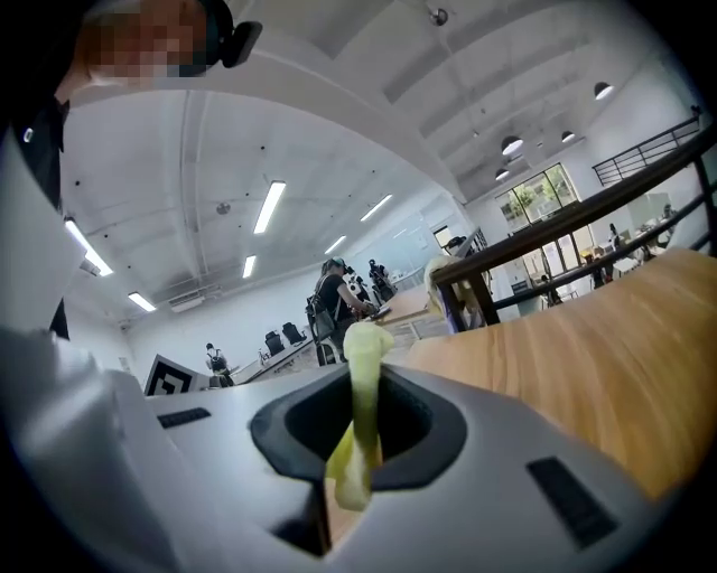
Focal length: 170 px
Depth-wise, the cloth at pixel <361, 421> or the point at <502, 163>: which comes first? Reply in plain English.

In the comparison between the cloth at pixel <361, 421> and the point at <502, 163>, the closer to the camera is the cloth at pixel <361, 421>.

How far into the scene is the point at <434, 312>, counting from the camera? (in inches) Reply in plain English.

Looking through the camera, the point at <434, 312> is about 33.8 in away.

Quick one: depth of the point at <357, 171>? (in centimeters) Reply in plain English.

The depth of the point at <357, 171> is 376.0 cm.

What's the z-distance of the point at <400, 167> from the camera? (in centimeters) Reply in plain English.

Looking through the camera, the point at <400, 167> is about 415.7 cm away.

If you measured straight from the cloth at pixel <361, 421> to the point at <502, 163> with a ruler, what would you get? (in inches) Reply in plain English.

Taking depth into account, the cloth at pixel <361, 421> and the point at <502, 163> are 278.4 in apart.

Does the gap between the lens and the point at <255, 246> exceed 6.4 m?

no

